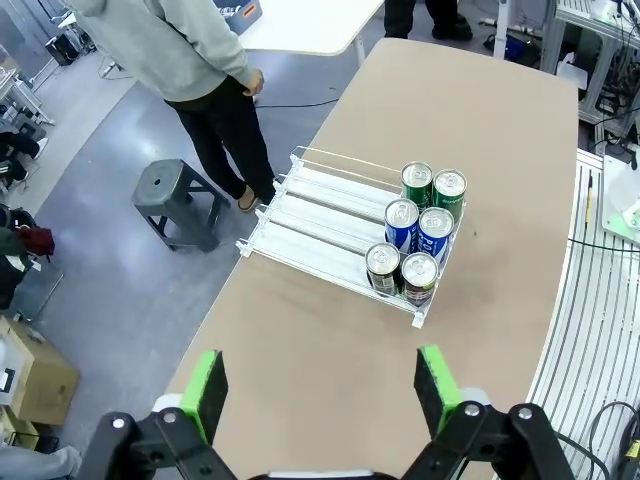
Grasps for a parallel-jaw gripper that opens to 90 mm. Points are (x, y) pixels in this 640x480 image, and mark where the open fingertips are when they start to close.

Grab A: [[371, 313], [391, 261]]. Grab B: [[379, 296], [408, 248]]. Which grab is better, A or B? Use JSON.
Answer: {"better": "B", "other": "finger_hits_object"}

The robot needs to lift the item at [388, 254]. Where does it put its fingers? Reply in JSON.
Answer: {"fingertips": [[413, 251], [444, 291]]}

